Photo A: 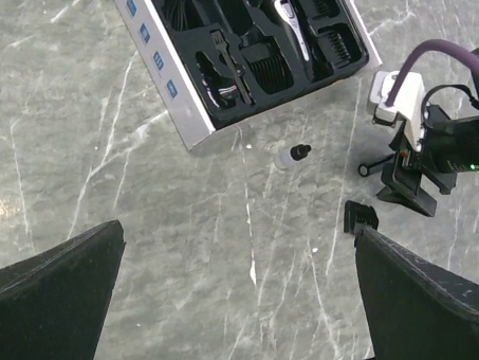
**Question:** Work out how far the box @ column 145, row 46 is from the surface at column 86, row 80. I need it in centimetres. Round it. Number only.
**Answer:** 7

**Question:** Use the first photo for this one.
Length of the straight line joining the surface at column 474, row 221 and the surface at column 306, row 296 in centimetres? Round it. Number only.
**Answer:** 36

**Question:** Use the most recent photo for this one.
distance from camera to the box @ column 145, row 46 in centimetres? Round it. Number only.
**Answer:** 41

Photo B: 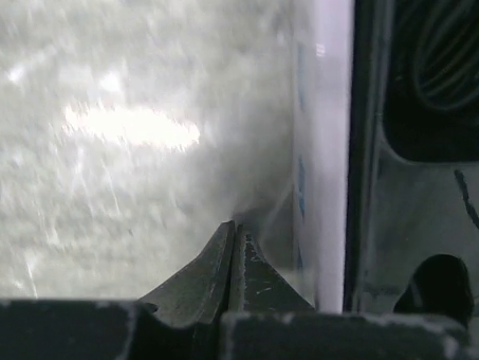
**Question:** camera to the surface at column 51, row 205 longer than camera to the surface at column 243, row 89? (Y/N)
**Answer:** Y.

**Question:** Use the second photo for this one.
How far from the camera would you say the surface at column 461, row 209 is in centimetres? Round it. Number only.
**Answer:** 14

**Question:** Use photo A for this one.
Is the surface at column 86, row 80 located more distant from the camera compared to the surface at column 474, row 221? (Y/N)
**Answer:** N.

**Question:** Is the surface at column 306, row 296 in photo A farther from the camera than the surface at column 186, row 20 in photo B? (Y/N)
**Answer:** Y.

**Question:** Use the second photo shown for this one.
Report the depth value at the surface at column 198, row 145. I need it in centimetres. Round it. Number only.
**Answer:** 14

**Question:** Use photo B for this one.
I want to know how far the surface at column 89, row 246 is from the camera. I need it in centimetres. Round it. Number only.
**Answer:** 16

